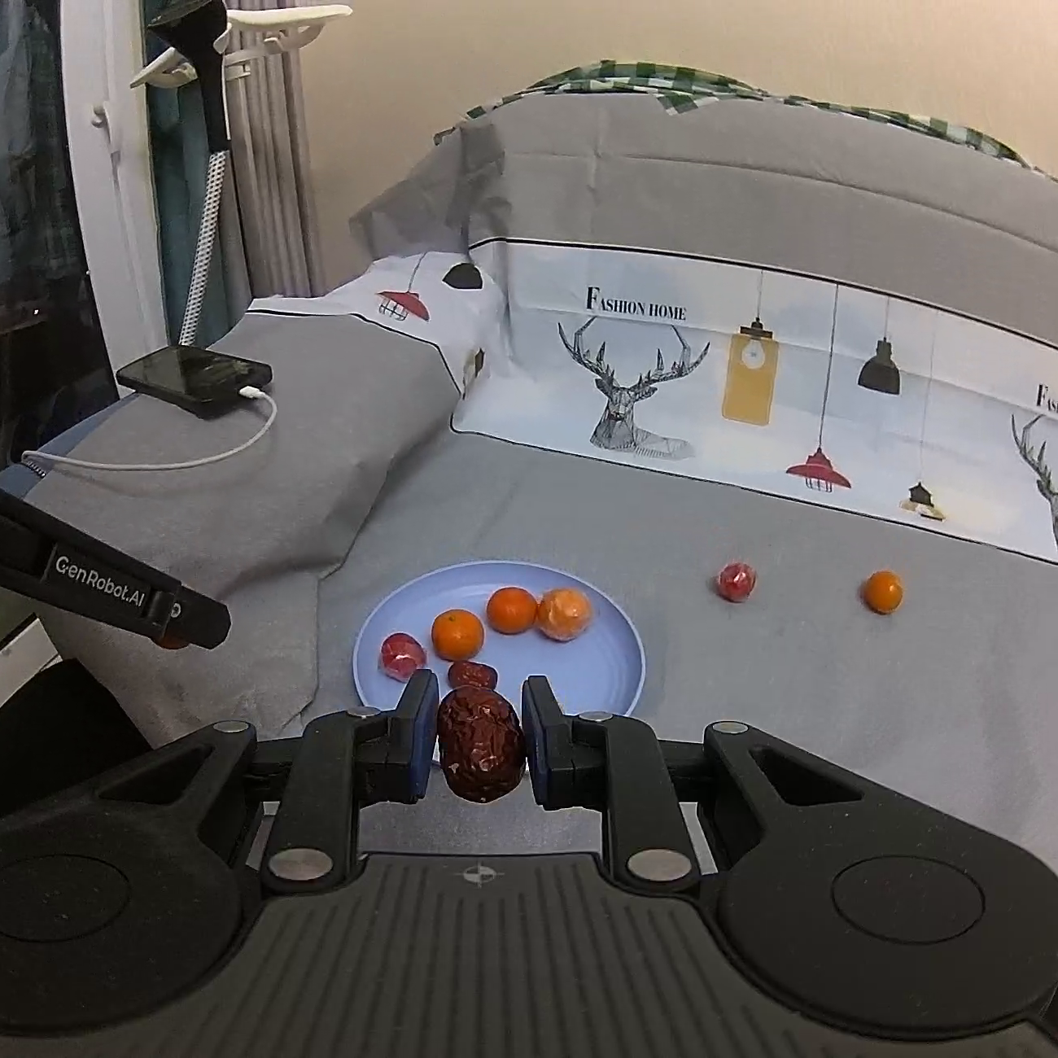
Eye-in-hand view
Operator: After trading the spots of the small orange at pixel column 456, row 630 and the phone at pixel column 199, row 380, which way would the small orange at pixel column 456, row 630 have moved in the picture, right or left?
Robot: Left.
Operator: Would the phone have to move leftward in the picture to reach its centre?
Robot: No.
